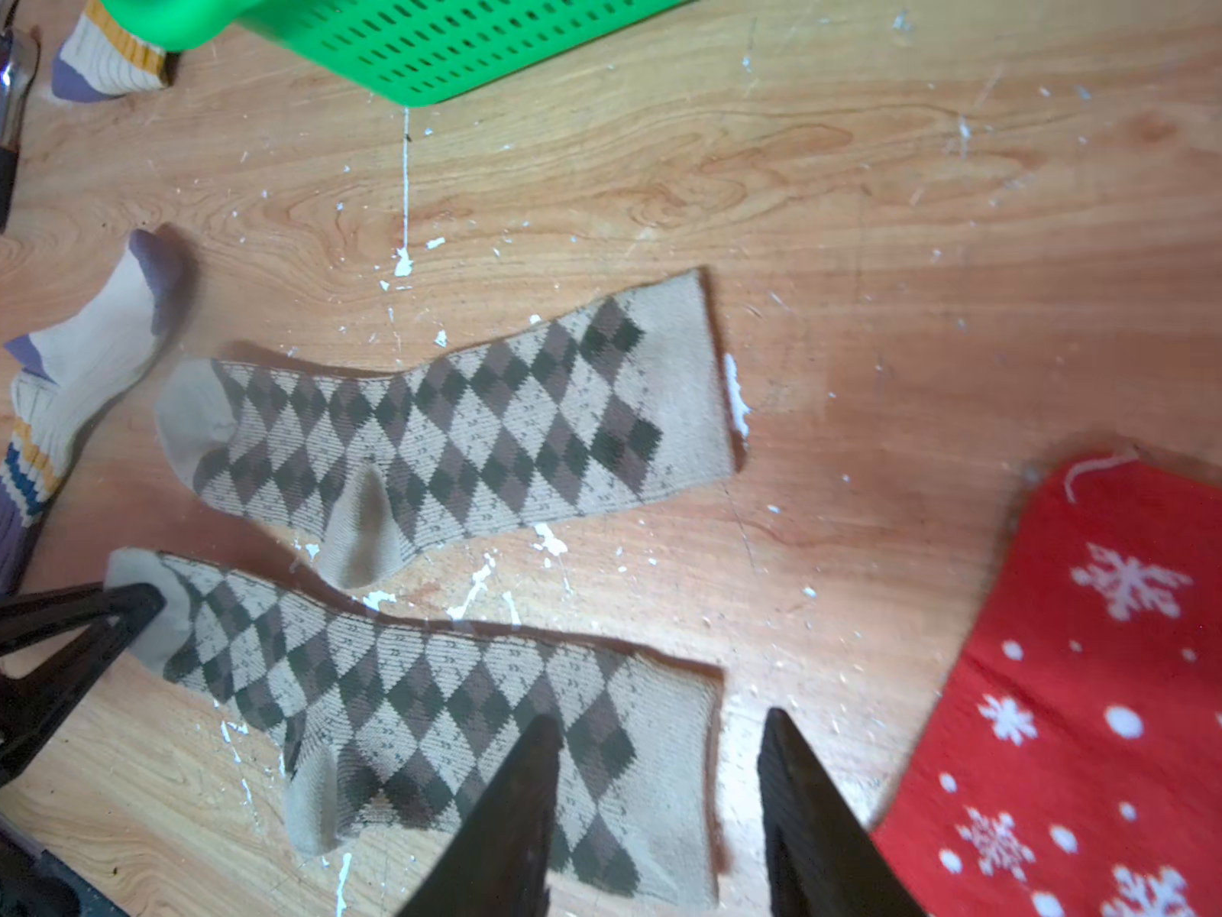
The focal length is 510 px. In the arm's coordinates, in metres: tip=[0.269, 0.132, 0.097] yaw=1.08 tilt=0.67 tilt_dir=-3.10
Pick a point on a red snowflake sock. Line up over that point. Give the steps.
Red snowflake sock: at (1173, 675)
Spot straight below the gripper: (756, 637)
Error right in the picture ≈ 0.106 m
Error up in the picture ≈ 0.002 m
Picture right, in the arm's axes = (cos(yaw), sin(yaw)) = (cos(1.08), sin(1.08)) = (0.471, 0.882)
Picture up, in the arm's axes = (-sin(yaw), cos(yaw)) = (-0.882, 0.471)
Move = error right · picture right + error up · picture up = 0.106 · (0.471, 0.882) + 0.002 · (-0.882, 0.471) = (0.048, 0.094) m
Target = tip + move = (0.269, 0.132) + (0.048, 0.094) = (0.317, 0.226) m
Distance to move = √(0.048² + 0.094²) = 0.106 m
Lined up already (within 0.02 m)? 0.106 ≥ 0.02, so no
